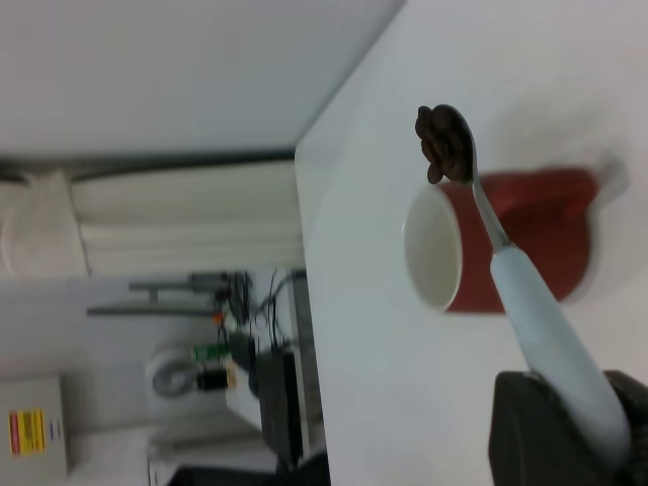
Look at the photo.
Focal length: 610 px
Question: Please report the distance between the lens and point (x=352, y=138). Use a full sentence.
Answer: Relative to the camera, point (x=352, y=138) sits at a depth of 71.3 centimeters.

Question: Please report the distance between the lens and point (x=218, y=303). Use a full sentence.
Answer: Relative to the camera, point (x=218, y=303) sits at a depth of 223.2 centimeters.

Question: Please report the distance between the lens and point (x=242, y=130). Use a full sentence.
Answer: Relative to the camera, point (x=242, y=130) sits at a depth of 85.0 centimeters.

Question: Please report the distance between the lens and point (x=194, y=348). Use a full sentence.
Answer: Relative to the camera, point (x=194, y=348) sits at a depth of 241.7 centimeters.

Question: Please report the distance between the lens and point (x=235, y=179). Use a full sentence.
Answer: Relative to the camera, point (x=235, y=179) sits at a depth of 92.5 centimeters.

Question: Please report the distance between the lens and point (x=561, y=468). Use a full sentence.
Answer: Relative to the camera, point (x=561, y=468) sits at a depth of 8.9 centimeters.

